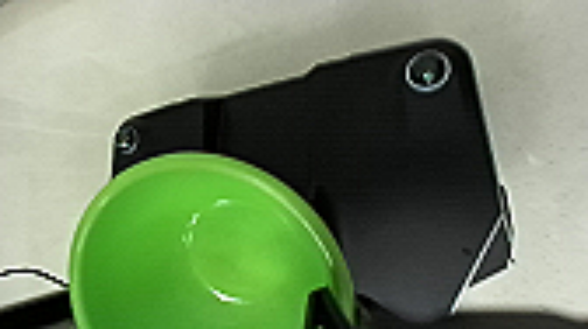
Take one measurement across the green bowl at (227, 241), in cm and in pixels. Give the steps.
True span ≈ 13.0 cm
Edges: (75, 241), (330, 241)
Apparent span = 330 − 75 = 255 px
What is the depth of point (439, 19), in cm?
67.5
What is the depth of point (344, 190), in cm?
42.6
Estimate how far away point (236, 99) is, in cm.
60.1
